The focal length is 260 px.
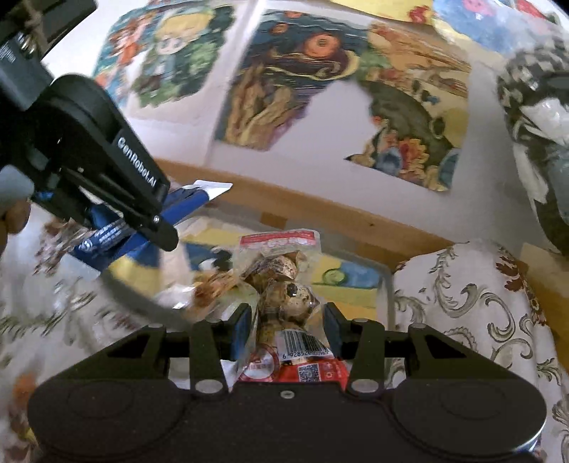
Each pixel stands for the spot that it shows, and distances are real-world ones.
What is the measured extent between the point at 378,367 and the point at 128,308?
26.7cm

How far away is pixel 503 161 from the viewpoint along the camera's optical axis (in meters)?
0.449

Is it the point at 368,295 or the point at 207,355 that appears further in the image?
the point at 368,295

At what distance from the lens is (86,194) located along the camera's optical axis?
0.469ft

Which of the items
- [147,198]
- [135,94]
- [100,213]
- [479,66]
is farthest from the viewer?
[135,94]

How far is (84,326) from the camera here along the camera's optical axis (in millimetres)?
194

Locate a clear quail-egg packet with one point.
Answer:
[284,289]

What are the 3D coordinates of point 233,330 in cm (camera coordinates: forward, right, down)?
(9.4, -2.0, 3.2)

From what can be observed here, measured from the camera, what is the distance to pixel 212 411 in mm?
47

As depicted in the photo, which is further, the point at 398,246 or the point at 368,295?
the point at 398,246

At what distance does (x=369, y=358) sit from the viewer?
69mm

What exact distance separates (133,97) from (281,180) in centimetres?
49.1

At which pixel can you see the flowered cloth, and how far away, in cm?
(473, 306), 26.9 cm

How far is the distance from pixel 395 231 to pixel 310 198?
6.66 inches

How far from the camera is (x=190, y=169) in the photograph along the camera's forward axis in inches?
20.03

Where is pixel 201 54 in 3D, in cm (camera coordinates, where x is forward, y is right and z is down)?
(50.9, -21.4, -47.3)

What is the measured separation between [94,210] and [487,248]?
1.610ft

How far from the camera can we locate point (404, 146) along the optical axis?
1.620 ft

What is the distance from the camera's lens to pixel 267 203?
0.500m
